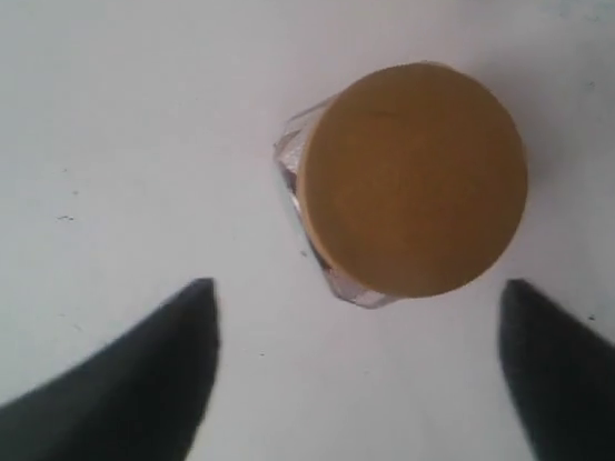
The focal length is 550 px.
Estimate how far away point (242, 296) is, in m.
0.360
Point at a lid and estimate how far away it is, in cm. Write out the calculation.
Location: (412, 181)
Edge pixels: (355, 279), (474, 80)
Size in the image = sqrt((474 - 355)^2 + (279 - 80)^2) = 232 px
Physical size ≈ 9.5 cm
Distance = focal length * physical size / size in the image = 550 * 9.5 / 232 = 22.5 cm
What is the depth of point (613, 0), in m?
0.417
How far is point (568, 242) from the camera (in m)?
0.397
